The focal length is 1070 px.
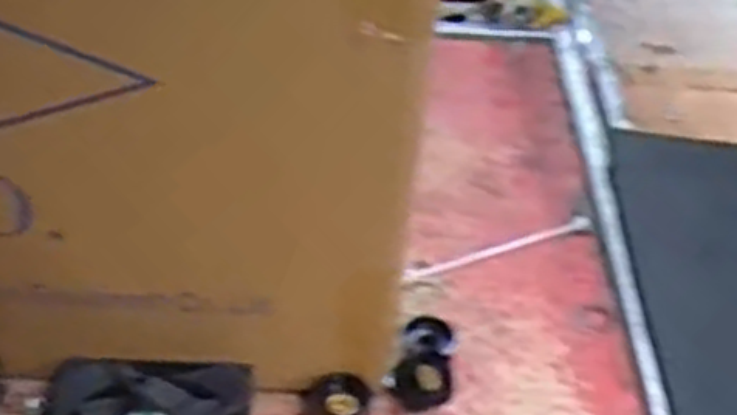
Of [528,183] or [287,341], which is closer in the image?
[287,341]

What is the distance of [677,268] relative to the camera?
61.9 cm

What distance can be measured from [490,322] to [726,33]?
38.0 cm

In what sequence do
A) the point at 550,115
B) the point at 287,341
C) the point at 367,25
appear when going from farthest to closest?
the point at 550,115 → the point at 287,341 → the point at 367,25

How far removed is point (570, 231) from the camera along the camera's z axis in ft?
2.143

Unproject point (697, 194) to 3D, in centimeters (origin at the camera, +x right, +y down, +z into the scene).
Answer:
(20.9, -0.8, 67.6)

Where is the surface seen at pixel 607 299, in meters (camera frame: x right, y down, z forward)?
(0.137, 0.053, 0.607)

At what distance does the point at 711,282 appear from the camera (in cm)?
61.6

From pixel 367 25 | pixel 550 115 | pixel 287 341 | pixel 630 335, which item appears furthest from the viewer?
pixel 550 115

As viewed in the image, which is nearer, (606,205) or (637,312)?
(637,312)

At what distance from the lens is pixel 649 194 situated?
0.668m

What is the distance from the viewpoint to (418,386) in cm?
53.2

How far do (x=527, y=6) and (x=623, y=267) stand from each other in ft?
0.850

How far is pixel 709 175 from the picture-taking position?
2.287ft

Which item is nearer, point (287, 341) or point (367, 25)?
point (367, 25)

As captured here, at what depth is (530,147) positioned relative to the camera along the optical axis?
2.341ft

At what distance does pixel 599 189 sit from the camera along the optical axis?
67.0cm

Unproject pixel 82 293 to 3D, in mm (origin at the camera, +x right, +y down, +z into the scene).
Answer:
(-134, 40, 504)

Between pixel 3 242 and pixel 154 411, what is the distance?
10.9 centimetres

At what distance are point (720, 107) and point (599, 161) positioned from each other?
0.131 m

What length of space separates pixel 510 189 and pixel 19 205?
1.058ft

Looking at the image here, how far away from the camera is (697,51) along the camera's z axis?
81.6cm

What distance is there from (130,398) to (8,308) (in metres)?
0.072
